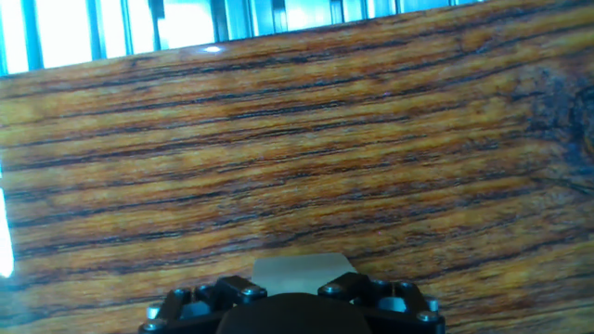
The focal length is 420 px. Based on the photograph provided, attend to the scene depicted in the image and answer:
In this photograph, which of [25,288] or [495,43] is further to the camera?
[495,43]

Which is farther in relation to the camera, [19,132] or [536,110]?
[536,110]

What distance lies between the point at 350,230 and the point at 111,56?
7.75 inches

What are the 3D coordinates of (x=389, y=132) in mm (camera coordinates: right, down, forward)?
(62, -21, 291)

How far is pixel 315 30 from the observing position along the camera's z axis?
0.285 m

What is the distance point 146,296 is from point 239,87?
0.152 meters

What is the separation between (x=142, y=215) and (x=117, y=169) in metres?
0.034

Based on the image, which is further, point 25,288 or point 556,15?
point 556,15

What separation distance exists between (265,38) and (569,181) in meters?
0.239

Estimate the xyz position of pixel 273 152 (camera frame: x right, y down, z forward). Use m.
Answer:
(-0.018, -0.007, 0.284)

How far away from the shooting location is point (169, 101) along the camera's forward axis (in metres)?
0.277

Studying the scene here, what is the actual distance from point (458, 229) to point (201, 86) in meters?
0.203

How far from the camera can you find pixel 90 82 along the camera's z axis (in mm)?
273

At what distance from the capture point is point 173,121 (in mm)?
278

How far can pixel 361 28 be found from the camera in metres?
0.288

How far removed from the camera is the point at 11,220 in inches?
10.60

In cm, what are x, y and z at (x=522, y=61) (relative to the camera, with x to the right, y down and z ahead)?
(15.8, -7.2, 29.8)

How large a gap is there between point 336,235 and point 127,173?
145 mm

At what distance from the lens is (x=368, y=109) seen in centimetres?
28.9

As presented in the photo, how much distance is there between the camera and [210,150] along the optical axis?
0.280m

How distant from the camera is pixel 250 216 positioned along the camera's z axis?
28.3 cm
